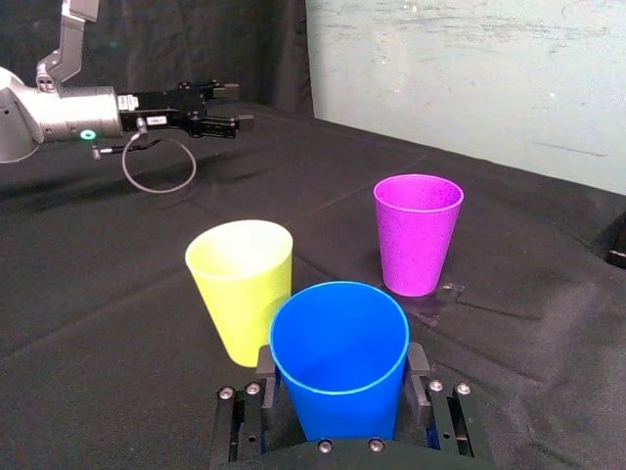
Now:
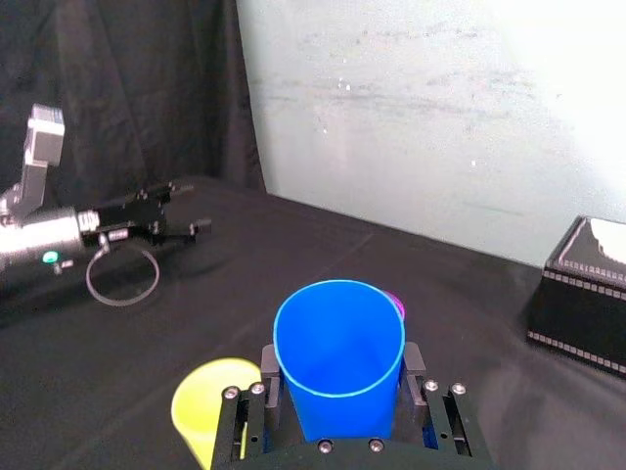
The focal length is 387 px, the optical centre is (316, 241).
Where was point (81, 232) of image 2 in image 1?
[119, 111]
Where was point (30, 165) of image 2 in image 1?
[67, 17]
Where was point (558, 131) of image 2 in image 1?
out of view
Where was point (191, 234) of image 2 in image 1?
[231, 126]
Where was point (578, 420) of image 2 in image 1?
out of view
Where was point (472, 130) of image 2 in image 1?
[557, 53]
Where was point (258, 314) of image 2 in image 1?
[296, 215]
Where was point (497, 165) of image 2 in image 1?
[582, 95]
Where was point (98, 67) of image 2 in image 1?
out of view
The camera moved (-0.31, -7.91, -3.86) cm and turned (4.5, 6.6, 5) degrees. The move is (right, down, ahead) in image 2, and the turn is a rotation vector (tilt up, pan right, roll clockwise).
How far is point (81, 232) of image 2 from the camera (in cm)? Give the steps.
In image 1: (119, 111)
Lens distortion: small
Corrected for the turn = (119, 111) rotated by (-4.5, -6.6, -5) degrees = (54, 156)
Parallax in y = 156 − 232 = -76 px
Pixels from centre = 156 − 241 = -85 px
Depth = (focal length × move down − pixels from centre × move ahead) / parallax = (387 × (-7.91) − (-85) × (-3.86)) / (-76) = (-3061.17 − 328.1) / (-76) = -3389.27 / (-76) = 44.6 cm
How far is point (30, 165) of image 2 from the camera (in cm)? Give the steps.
In image 1: (67, 17)
Lens distortion: small
Corrected for the turn = (67, 17) rotated by (-4.5, -6.6, -5) degrees = (-8, 64)
Parallax in y = 64 − 165 = -101 px
Pixels from centre = 64 − 241 = -177 px
Depth = (focal length × move down − pixels from centre × move ahead) / parallax = (387 × (-7.91) − (-177) × (-3.86)) / (-101) = (-3061.17 − 683.22) / (-101) = -3744.39 / (-101) = 37.1 cm
